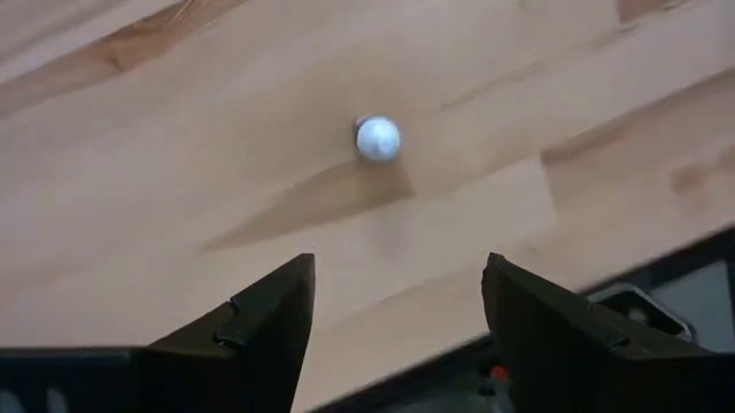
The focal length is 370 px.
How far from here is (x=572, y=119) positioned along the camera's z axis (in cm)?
20.2

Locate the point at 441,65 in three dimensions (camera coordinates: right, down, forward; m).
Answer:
(0.035, -0.072, 0.184)

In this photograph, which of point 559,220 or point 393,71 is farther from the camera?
point 559,220

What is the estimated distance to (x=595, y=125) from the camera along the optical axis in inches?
8.06

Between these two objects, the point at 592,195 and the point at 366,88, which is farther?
the point at 592,195

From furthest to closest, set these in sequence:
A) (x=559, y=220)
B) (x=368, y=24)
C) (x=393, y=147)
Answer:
(x=559, y=220) → (x=368, y=24) → (x=393, y=147)

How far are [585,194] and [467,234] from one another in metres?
0.074

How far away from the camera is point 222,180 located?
18.6cm

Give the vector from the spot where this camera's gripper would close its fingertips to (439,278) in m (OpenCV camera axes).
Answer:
(0.030, 0.021, 0.110)

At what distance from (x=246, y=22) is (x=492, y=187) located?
149 mm

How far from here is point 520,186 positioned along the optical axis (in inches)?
8.25

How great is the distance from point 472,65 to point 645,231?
0.507ft

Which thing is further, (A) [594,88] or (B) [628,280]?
(B) [628,280]

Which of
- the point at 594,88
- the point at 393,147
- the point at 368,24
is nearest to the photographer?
the point at 393,147

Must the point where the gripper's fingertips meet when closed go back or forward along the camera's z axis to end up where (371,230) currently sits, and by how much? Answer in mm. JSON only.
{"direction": "forward", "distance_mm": 95}

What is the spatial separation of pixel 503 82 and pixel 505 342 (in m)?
0.145

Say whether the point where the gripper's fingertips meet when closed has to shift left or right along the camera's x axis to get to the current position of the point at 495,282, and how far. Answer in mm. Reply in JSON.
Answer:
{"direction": "right", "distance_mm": 22}

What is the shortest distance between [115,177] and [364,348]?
0.164 meters

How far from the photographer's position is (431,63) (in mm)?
183

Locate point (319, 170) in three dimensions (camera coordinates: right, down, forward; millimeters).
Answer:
(-26, -20, 191)

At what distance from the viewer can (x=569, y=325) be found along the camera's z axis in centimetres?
6.8

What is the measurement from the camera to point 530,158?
205 millimetres

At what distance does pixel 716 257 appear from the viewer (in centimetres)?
24.3

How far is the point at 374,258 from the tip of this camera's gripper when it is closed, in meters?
0.101

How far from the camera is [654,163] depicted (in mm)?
217

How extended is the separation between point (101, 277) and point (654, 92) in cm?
31.4

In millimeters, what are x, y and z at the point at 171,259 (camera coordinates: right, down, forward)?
(-105, 26, 195)
